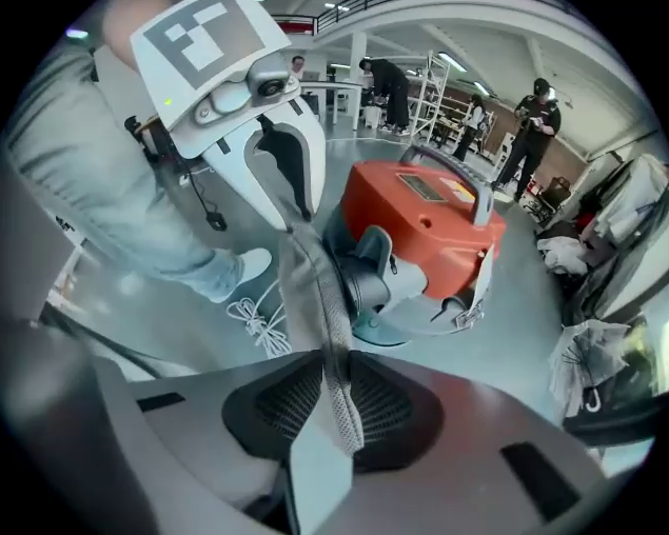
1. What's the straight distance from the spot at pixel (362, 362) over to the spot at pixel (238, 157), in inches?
about 6.4 in
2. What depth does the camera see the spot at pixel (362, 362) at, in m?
about 0.084 m
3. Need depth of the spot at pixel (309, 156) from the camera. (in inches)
about 4.7 in
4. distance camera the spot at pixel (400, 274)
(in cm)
about 14.0 cm
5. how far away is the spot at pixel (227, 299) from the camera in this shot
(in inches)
about 19.4 in
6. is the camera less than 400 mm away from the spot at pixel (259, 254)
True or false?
false
